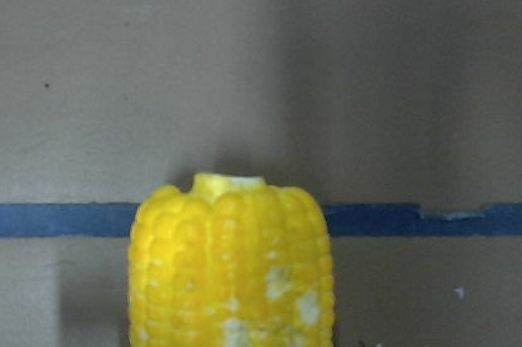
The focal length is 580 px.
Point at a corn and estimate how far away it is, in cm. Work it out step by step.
Position in the image: (231, 272)
Edges: (130, 324), (332, 322)
Apparent span = √((332 − 130)² + (324 − 322)²) = 202 px
Actual span ≈ 4.9 cm
Distance from the camera = focal length × actual span ÷ apparent span = 580 × 4.9 ÷ 202 = 14.1 cm
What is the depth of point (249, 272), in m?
0.130
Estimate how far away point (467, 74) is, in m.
0.168
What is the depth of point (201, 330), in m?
0.131
